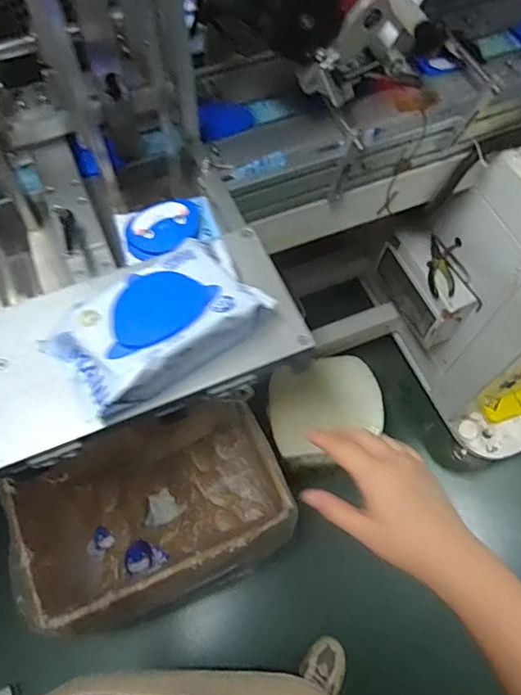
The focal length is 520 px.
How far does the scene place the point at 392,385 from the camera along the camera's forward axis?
5.096 feet

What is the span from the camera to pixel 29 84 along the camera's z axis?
70.0 cm

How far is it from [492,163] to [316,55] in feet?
1.43

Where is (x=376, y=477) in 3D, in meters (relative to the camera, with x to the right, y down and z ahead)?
(0.086, 0.097, 0.387)

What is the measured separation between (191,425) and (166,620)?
0.46 metres

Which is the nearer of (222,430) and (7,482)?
(7,482)

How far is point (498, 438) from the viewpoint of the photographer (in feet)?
4.49

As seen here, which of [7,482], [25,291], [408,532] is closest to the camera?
[408,532]

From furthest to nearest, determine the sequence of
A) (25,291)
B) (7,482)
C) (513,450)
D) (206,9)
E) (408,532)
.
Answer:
(513,450)
(7,482)
(206,9)
(25,291)
(408,532)

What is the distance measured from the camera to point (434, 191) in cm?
94.3

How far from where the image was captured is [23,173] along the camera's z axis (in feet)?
2.36

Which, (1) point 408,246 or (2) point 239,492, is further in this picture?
(2) point 239,492

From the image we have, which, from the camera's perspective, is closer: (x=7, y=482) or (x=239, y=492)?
(x=7, y=482)

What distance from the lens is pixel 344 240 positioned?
4.564 ft

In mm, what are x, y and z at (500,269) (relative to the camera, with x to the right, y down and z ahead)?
(463, -150, 1008)

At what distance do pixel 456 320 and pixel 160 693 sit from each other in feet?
3.45

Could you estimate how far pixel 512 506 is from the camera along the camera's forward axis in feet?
4.95

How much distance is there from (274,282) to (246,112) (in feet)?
1.11

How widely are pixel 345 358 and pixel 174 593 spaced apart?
2.313 ft

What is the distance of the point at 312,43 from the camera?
656 millimetres

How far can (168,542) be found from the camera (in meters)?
1.33

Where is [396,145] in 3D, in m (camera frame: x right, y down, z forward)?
(0.208, -0.308, 0.800)

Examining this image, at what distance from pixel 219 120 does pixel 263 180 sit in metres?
0.12
